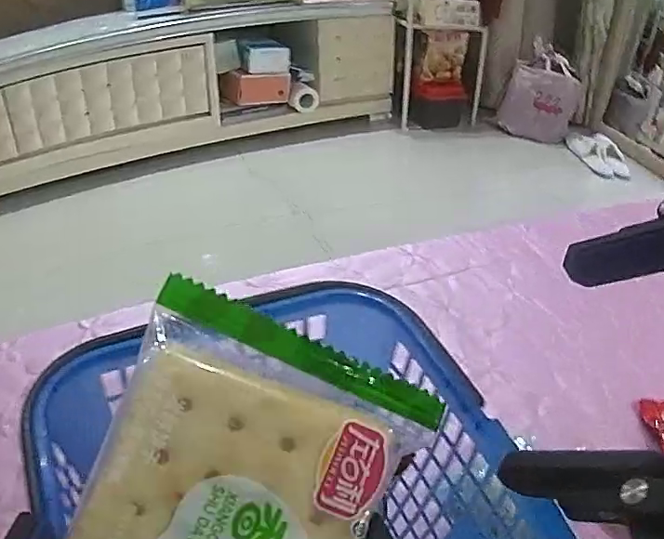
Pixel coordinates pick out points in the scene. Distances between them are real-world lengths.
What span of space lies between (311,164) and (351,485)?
1520 mm

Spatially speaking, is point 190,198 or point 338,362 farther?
point 190,198

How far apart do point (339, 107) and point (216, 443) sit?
1726mm

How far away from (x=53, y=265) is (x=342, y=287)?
3.642 feet

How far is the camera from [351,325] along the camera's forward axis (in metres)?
0.277

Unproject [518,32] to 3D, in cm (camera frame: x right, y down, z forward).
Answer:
(66.0, -80.2, 174.5)

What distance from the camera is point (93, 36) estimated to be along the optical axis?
1.276 meters

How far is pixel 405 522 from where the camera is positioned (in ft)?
0.837

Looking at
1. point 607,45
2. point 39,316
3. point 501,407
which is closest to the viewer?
point 501,407

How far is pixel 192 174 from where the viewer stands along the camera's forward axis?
1509 mm

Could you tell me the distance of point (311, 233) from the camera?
4.365 feet

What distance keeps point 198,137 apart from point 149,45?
1.023ft

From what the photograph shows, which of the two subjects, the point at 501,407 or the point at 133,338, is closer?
the point at 133,338

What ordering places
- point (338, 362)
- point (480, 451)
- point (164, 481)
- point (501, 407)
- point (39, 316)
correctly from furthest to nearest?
point (39, 316), point (501, 407), point (480, 451), point (338, 362), point (164, 481)

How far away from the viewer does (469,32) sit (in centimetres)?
171.4

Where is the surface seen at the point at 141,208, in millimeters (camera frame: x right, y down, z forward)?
(-470, -162, 1375)

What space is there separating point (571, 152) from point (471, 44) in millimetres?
494

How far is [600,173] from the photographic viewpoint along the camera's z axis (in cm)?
175.8

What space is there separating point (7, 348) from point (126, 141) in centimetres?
118.2

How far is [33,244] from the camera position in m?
1.243

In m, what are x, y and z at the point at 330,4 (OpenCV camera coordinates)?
(0.034, -0.767, 1.529)

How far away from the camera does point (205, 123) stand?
1549 millimetres

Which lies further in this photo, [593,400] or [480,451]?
[593,400]
